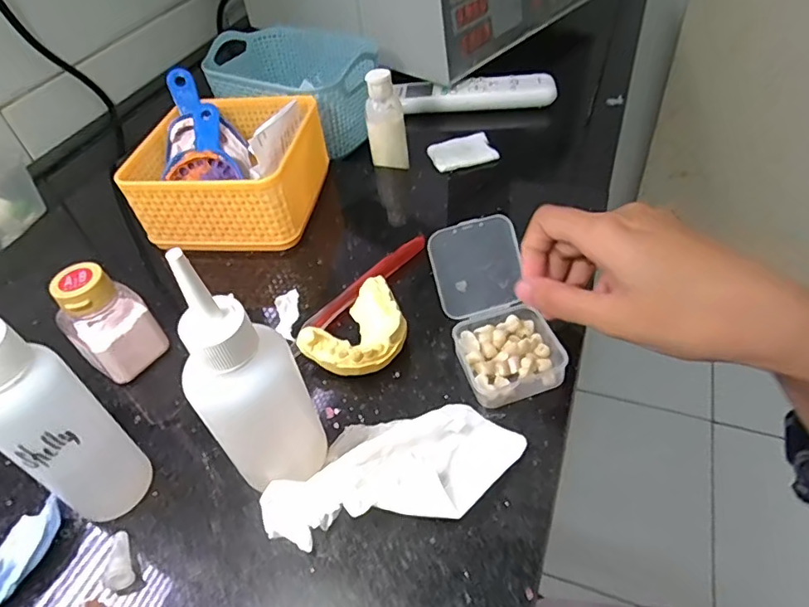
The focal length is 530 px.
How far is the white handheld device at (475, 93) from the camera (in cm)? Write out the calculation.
Edge pixels: (399, 100), (557, 88)
True size ≈ 17.0 cm
Size in pixels = sqrt((557 - 399)^2 + (100 - 88)^2) = 158 px
Depth = focal length * true size / size in pixels = 530 * 17.0 / 158 = 57.0 cm
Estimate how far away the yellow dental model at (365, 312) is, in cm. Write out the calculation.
Edge pixels: (302, 354), (390, 288)
True size ≈ 6.8 cm
Size in pixels = sqrt((390 - 302)^2 + (354 - 288)^2) = 110 px
Depth = focal length * true size / size in pixels = 530 * 6.8 / 110 = 32.8 cm
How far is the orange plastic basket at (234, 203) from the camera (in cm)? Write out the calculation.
Edge pixels: (114, 174), (327, 173)
True size ≈ 17.8 cm
Size in pixels = sqrt((327 - 114)^2 + (174 - 173)^2) = 213 px
Depth = focal length * true size / size in pixels = 530 * 17.8 / 213 = 44.3 cm
